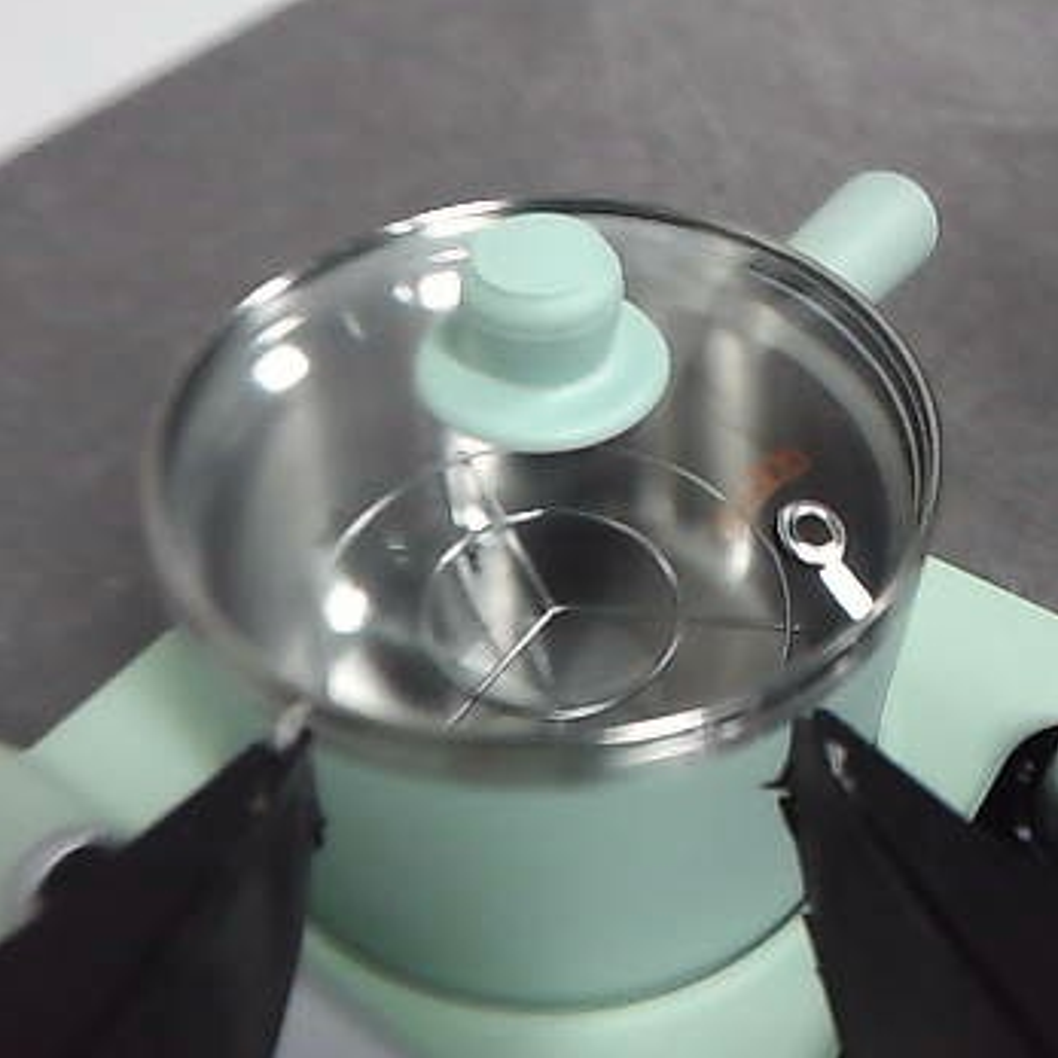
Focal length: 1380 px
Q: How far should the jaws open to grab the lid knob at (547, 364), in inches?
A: 1.6 in.
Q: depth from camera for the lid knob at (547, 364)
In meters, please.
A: 0.254 m.
